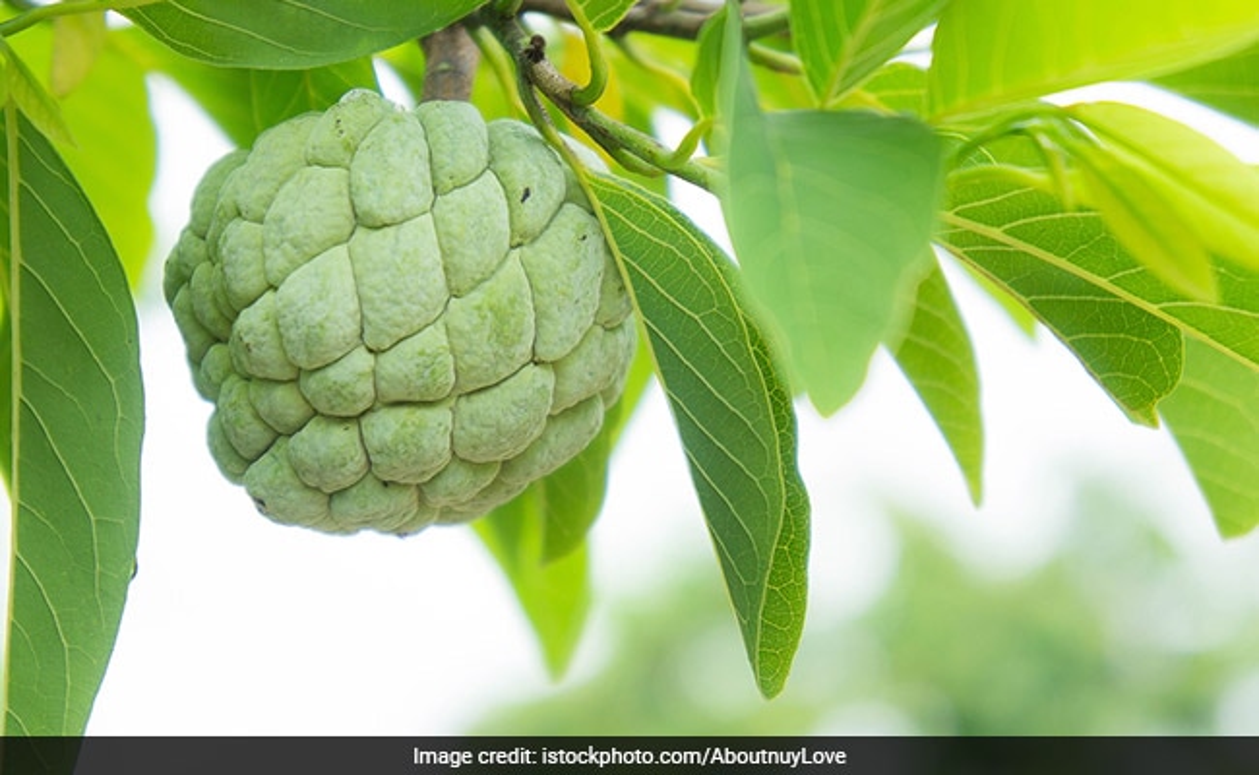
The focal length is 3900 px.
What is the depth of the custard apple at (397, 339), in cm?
60.2
